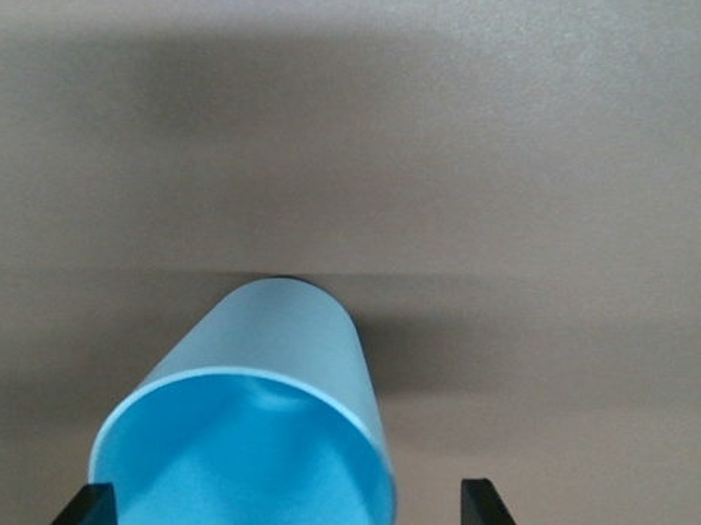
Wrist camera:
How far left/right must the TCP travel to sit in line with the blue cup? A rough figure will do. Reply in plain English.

The TCP must translate sideways to align with the blue cup, by 2 cm left.

